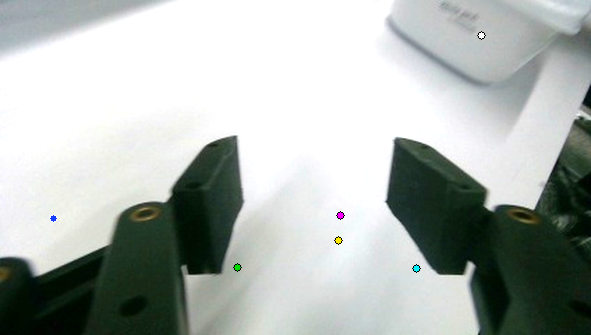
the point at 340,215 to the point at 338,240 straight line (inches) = 0.5
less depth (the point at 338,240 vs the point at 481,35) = point at 338,240
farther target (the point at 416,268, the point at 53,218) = point at 416,268
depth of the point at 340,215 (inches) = 5.8
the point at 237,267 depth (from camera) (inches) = 4.9
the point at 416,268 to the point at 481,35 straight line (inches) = 6.6
